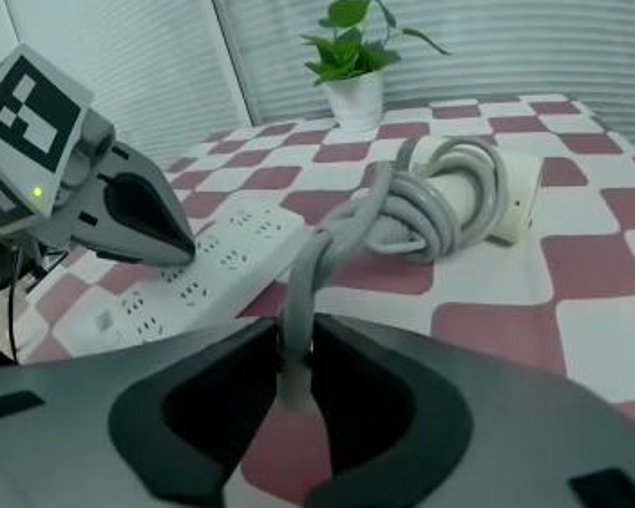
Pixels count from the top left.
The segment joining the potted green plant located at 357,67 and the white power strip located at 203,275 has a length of 36.9 cm.
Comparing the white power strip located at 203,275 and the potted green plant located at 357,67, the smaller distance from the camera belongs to the white power strip.
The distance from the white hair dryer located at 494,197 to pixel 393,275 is 9.7 cm.
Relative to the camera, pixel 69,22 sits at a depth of 47.9 cm.
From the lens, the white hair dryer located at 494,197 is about 16.9 cm away.
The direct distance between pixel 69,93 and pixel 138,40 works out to 72.2 cm.
